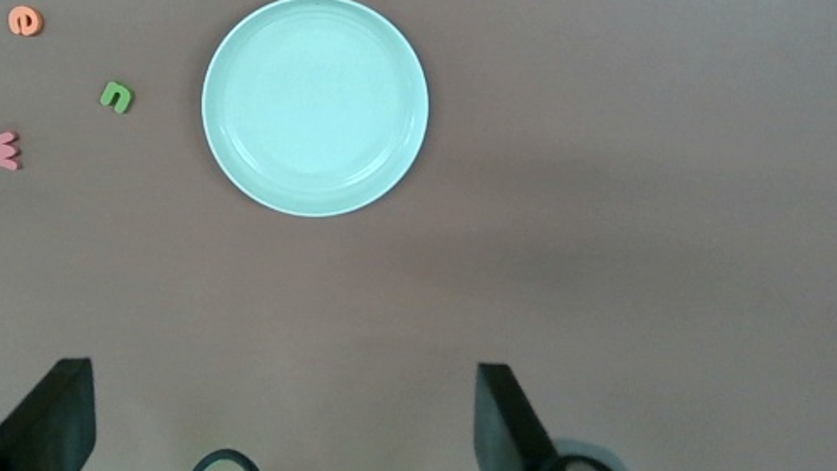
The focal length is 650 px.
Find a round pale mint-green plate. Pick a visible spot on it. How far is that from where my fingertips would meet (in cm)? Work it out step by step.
Where the fingertips would meet: at (290, 377), depth ≈ 16.4 cm
Round pale mint-green plate: at (316, 108), depth ≈ 58.9 cm
Forward = object depth - fingertip depth = 58.9 - 16.4 = 42.5 cm
Right of the fingertips ≈ -0.4 cm
Down from the fingertips ≈ -8.9 cm
Distance = √(forward² + right² + down²) = √(42.5² + (-0.4)² + (-8.9)²) = 43.4 cm
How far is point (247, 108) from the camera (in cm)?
58.7
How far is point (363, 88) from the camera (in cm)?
58.5
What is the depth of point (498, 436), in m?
0.13
